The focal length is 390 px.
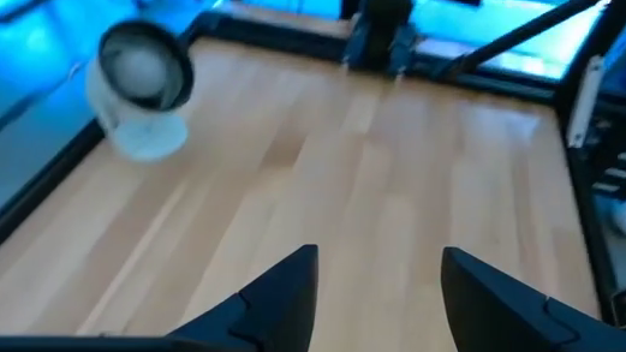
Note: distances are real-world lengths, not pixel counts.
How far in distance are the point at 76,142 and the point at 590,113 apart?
81.3 cm

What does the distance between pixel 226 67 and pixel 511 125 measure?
0.534 metres

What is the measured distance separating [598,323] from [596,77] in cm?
72.8

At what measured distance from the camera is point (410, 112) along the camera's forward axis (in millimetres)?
686

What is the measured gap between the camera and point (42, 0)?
2.794 meters

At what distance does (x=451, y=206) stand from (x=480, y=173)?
0.298 feet

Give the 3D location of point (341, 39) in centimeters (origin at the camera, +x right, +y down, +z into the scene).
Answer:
(6.2, -28.3, 81.7)

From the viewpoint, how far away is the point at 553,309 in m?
0.065

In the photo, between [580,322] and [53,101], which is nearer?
[580,322]

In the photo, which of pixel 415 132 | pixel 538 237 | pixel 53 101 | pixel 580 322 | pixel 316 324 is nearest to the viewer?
pixel 580 322

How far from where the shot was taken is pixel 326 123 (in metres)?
0.655

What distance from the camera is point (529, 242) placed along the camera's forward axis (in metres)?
0.503

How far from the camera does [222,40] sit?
820mm

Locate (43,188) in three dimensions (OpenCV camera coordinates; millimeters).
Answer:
(-346, 16, 525)

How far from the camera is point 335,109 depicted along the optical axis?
0.679 metres

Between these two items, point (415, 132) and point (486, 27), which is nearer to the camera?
point (415, 132)

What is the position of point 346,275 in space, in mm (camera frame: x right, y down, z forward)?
(41, 120, 462)

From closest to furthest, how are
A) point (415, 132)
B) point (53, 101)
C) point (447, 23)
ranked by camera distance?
1. point (415, 132)
2. point (447, 23)
3. point (53, 101)

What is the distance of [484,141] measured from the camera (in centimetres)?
64.1

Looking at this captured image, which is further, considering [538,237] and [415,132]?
[415,132]

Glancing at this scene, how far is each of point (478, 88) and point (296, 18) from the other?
425 millimetres

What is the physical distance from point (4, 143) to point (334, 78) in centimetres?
183.3

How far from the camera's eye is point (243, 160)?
1.929 ft
